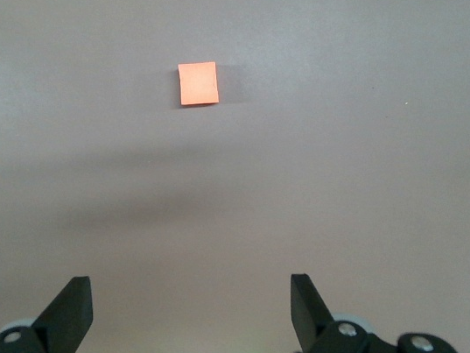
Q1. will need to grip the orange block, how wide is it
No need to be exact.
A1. In reality, the orange block is 58 mm wide.

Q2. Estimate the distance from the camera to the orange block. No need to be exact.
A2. The camera sees the orange block at a depth of 544 mm.

